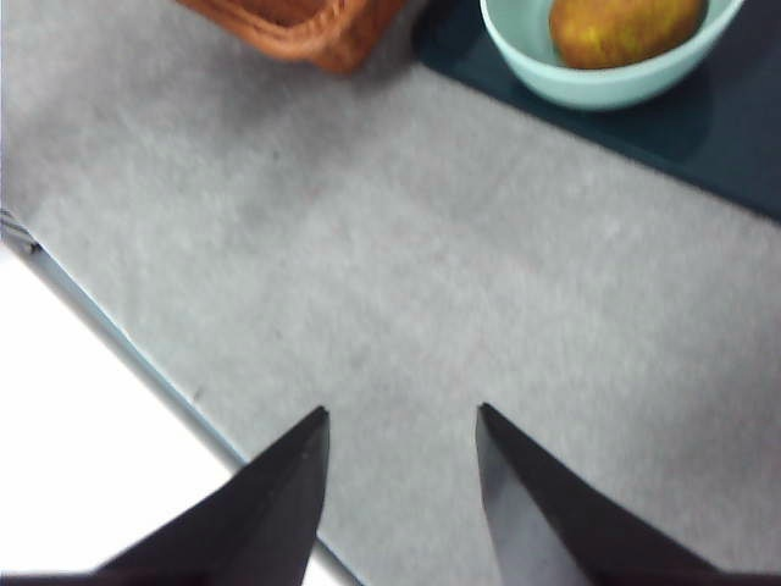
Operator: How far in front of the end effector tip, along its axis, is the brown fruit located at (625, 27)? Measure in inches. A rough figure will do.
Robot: About 7 in.
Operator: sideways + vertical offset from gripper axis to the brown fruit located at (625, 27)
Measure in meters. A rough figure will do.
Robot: 0.11 m right, 0.09 m up.
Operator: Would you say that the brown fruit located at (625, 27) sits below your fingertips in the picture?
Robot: No.
